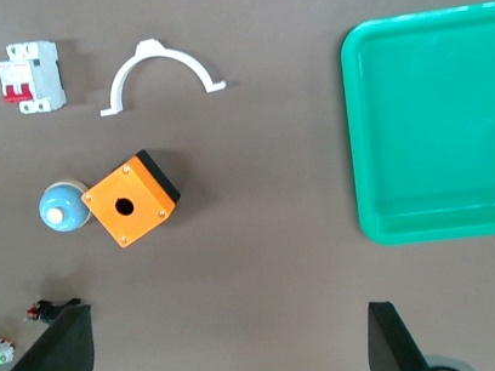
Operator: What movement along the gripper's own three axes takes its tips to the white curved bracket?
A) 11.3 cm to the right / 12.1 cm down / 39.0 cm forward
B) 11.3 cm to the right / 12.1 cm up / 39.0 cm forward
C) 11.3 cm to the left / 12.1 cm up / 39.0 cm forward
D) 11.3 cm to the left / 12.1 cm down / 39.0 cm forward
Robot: C
